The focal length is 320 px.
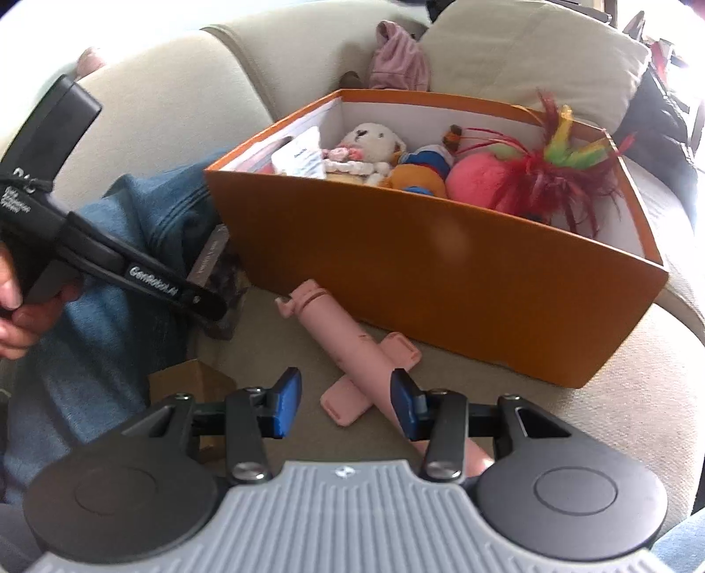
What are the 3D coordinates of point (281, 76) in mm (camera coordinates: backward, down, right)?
(-443, -366, -94)

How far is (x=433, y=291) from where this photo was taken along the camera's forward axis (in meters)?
0.190

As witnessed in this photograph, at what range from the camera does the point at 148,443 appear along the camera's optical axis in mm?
60

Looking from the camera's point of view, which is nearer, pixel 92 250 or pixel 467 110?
pixel 92 250

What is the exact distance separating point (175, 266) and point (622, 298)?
0.312 metres

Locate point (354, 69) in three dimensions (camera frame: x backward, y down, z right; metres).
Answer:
(-0.525, -0.447, 0.028)

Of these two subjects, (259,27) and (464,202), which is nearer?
(464,202)

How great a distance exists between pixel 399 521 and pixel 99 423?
0.690 feet

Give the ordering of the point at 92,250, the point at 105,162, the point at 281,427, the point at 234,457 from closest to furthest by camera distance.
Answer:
the point at 234,457 → the point at 281,427 → the point at 92,250 → the point at 105,162

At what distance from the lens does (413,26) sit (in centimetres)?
61.0

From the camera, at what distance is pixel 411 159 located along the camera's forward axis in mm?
295

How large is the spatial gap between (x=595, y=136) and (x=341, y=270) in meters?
0.281

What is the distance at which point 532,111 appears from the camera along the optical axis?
0.241 metres

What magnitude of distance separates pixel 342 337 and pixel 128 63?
1.558ft

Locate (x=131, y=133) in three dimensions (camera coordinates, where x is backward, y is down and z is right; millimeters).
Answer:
(-319, -213, -262)

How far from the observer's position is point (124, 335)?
21.4cm

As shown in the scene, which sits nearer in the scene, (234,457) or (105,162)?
(234,457)

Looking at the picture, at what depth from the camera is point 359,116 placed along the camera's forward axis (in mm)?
331

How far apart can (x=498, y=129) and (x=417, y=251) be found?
20.8 cm

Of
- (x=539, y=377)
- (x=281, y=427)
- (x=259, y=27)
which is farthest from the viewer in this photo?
(x=259, y=27)

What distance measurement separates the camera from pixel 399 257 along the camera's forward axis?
0.185m

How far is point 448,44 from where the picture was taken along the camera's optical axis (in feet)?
1.531

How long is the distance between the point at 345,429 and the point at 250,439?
154 millimetres
